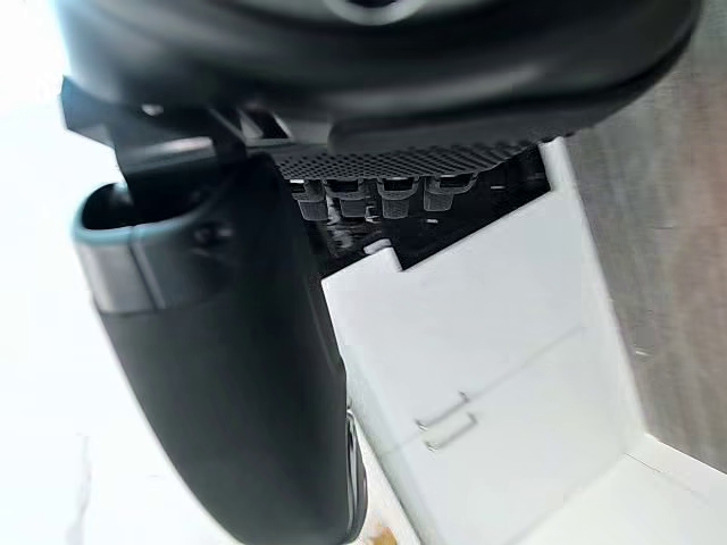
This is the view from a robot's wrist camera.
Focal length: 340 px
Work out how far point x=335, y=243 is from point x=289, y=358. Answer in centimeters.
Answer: 64.8
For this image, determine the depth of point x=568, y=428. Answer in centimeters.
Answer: 94.9
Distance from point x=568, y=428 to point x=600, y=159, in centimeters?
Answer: 70.5
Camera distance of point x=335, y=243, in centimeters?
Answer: 70.0
